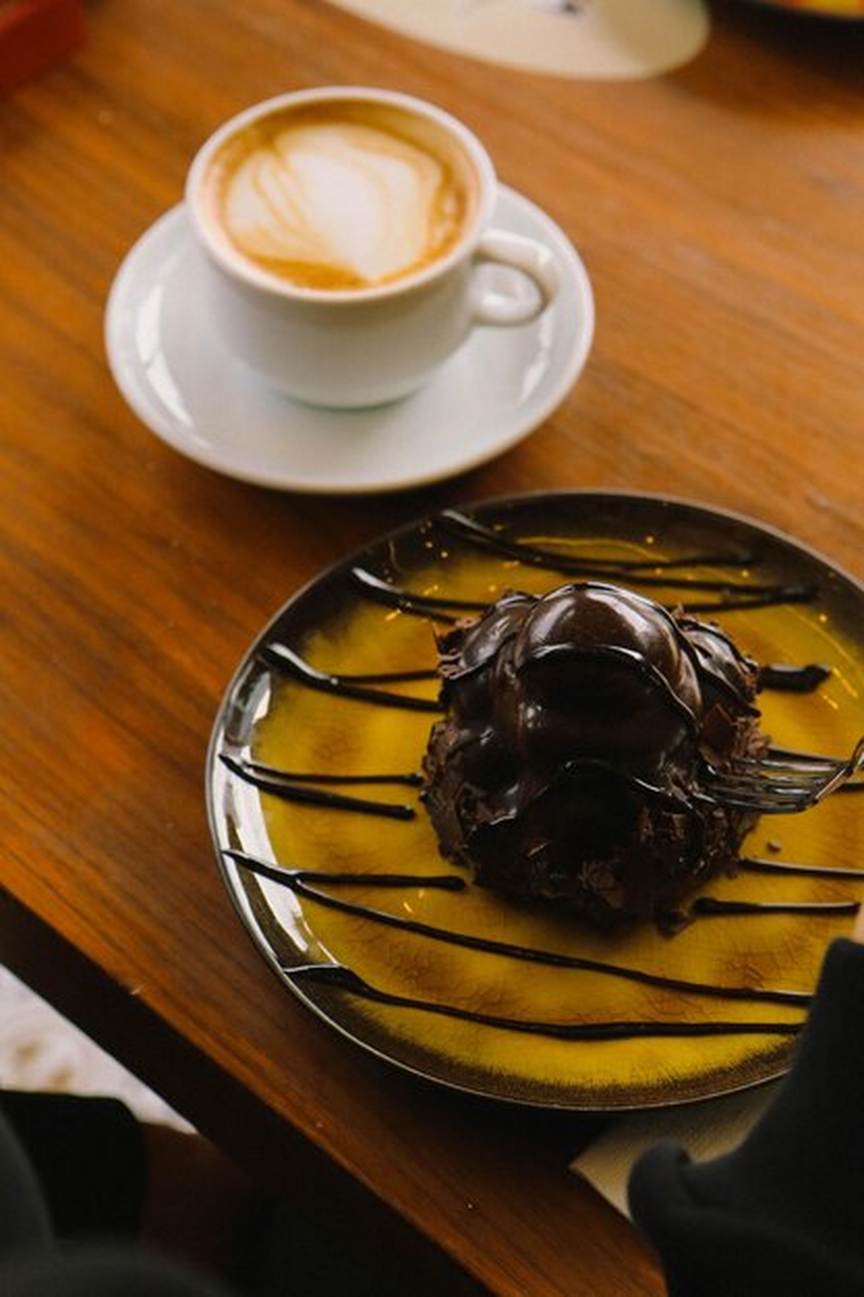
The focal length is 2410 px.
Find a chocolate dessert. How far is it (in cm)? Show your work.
Pixel: (589, 748)
Edge pixels: (523, 595), (664, 923)
Size in the image = √((664 - 523)² + (923 - 595)²) = 357 px
Real size ≈ 9.2 cm
Distance = focal length · real size / size in the image = 2410 · 9.2 / 357 = 62.1 cm
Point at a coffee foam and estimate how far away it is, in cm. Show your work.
Pixel: (340, 195)
Edge pixels: (210, 189), (469, 199)
Size in the image = √((469 - 210)² + (199 - 189)²) = 259 px
Real size ≈ 8.3 cm
Distance = focal length · real size / size in the image = 2410 · 8.3 / 259 = 77.2 cm
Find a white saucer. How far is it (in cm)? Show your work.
Pixel: (318, 436)
Edge pixels: (114, 373), (570, 382)
Size in the image = √((570 - 114)² + (382 - 373)²) = 456 px
Real size ≈ 14.7 cm
Distance = focal length · real size / size in the image = 2410 · 14.7 / 456 = 77.7 cm
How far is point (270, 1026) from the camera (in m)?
0.651
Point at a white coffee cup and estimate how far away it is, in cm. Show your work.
Pixel: (353, 241)
Edge pixels: (191, 179), (535, 315)
Size in the image = √((535 - 191)² + (315 - 179)²) = 370 px
Real size ≈ 11.7 cm
Distance = focal length · real size / size in the image = 2410 · 11.7 / 370 = 76.2 cm
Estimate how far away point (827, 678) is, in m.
0.685
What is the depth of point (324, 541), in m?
0.756
